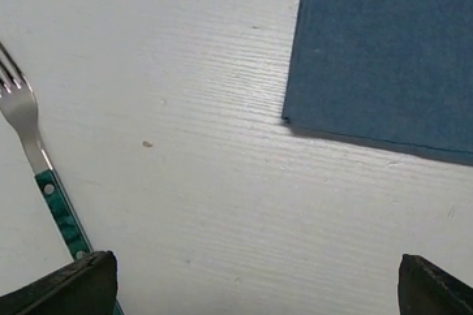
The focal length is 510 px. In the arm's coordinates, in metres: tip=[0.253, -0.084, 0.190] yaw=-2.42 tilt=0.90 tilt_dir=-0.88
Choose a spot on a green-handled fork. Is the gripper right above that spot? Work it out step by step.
Green-handled fork: at (35, 158)
Going straight down, the gripper lands at: (257, 239)
Gap right in the image: about -0.144 m
Gap up in the image: about 0.052 m
Image right, in the arm's axes = (cos(yaw), sin(yaw)) = (cos(-2.42), sin(-2.42)) = (-0.751, -0.661)
Image up, in the arm's axes = (-sin(yaw), cos(yaw)) = (0.661, -0.751)
Move = gap right * image right + gap up * image up = -0.144 * (-0.751, -0.661) + 0.052 * (0.661, -0.751) = (0.143, 0.056) m
Target = tip + move = (0.253, -0.084) + (0.143, 0.056) = (0.396, -0.028) m
Distance to move = sqrt(0.143^2 + 0.056^2) = 0.154 m
Lined up (within 0.02 m)? 0.154 >= 0.02, so no
